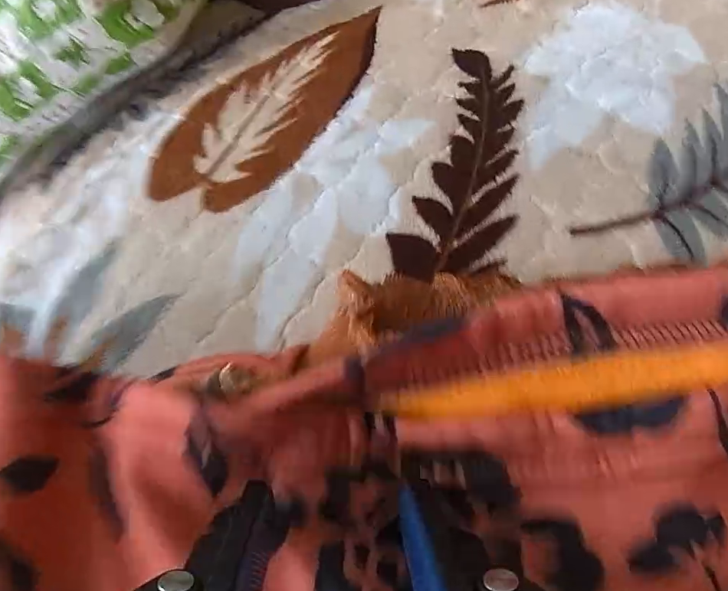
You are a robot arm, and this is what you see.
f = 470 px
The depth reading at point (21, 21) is 20.2 centimeters.
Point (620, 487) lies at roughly 10.3 centimeters from the camera.
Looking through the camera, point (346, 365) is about 13.2 centimeters away.
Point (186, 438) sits 14.1 centimeters from the camera.
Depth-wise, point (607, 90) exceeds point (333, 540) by 6.4 centimeters.
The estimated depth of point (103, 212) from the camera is 24.3 centimeters.
